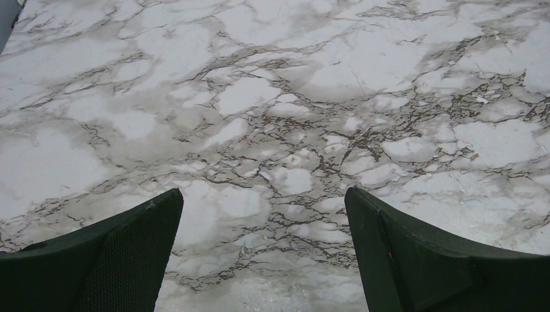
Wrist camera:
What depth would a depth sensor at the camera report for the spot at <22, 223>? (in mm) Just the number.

207

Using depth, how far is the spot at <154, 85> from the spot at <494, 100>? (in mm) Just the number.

304

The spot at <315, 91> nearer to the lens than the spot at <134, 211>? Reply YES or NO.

NO

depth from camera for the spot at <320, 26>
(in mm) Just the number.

297

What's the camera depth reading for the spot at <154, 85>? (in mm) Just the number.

271

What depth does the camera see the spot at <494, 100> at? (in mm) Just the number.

233

